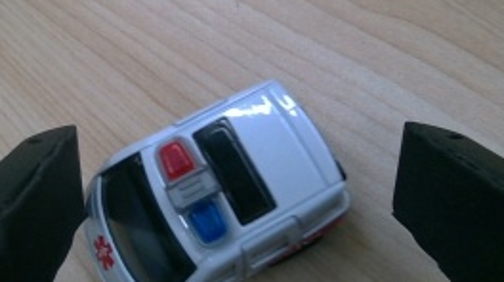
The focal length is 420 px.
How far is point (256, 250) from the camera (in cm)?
8.8
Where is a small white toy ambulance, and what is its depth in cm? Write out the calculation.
Location: (220, 195)
Edge pixels: (94, 265), (321, 137)
Span in pixels = sqrt((321 - 94)^2 + (265 - 137)^2) = 261 px
Real span ≈ 5.6 cm
Distance = focal length * real span / span in pixels = 420 * 5.6 / 261 = 9.0 cm
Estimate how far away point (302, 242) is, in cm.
9.7
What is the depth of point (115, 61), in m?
0.135
